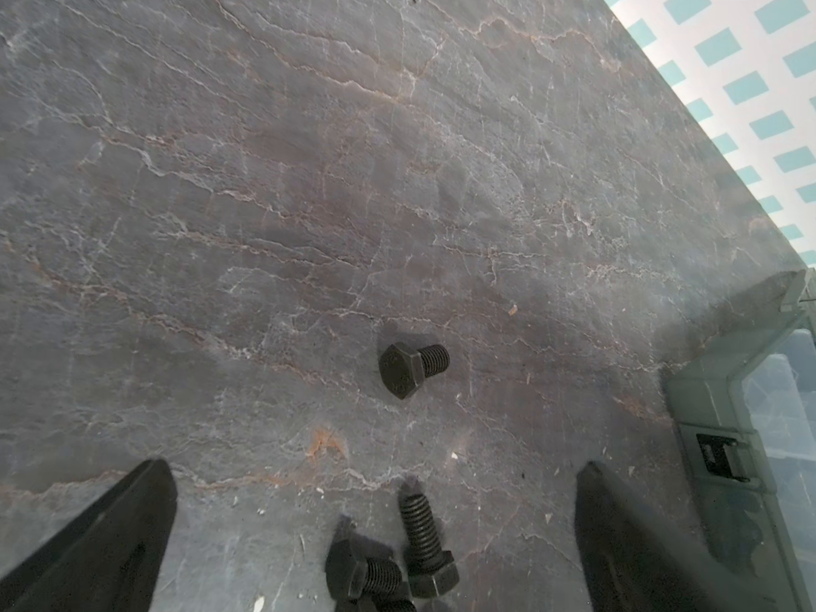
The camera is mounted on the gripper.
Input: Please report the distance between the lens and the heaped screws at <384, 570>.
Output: roughly 170 mm
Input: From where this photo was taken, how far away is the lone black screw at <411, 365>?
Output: roughly 184 mm
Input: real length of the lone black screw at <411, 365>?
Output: roughly 33 mm
